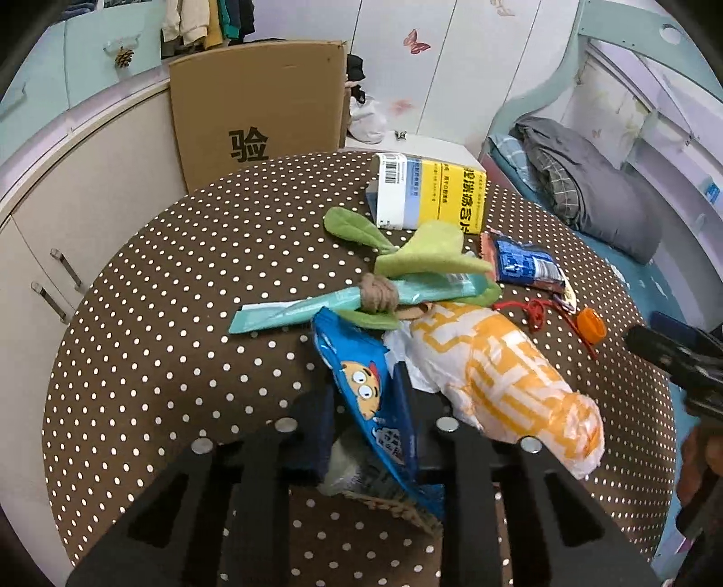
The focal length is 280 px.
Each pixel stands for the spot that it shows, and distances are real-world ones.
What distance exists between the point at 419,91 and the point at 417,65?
0.465ft

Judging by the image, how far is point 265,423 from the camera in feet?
0.371

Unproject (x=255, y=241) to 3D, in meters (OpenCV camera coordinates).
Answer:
(-0.075, -0.042, 0.180)

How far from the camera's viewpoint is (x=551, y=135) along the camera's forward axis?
914mm

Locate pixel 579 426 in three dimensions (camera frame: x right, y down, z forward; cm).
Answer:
(8.0, 4.6, 7.2)

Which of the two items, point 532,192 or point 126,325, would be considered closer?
point 126,325

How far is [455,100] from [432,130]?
8.34 inches

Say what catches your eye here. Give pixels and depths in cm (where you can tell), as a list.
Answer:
- orange-and-white plastic bag (506, 375): 10.2 cm
- blue snack wrapper (362, 384): 10.6 cm
- teal tube (316, 303)

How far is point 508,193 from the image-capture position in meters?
0.292

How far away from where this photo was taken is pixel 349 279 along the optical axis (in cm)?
17.2

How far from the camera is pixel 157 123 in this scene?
0.431 metres

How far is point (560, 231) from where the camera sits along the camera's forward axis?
265mm

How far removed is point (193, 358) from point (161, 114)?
0.718 metres

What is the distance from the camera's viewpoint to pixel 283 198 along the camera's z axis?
0.699ft

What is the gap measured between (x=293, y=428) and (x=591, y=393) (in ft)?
0.660

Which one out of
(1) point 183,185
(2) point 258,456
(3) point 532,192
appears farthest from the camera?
(3) point 532,192

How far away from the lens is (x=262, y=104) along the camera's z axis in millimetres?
498

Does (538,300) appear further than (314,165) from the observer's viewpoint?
No
